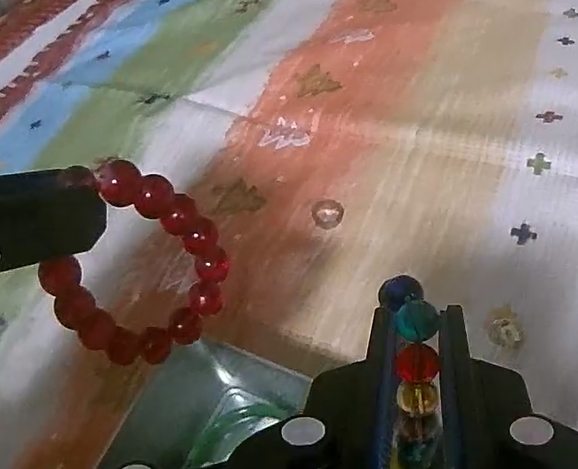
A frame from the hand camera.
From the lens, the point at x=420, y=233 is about 33.4 cm away.
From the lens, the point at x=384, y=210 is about 35.1 cm away.
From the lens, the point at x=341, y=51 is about 46.5 cm away.
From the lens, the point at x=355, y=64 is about 44.8 cm away.
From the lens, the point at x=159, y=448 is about 24.7 cm away.
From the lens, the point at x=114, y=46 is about 56.2 cm away.
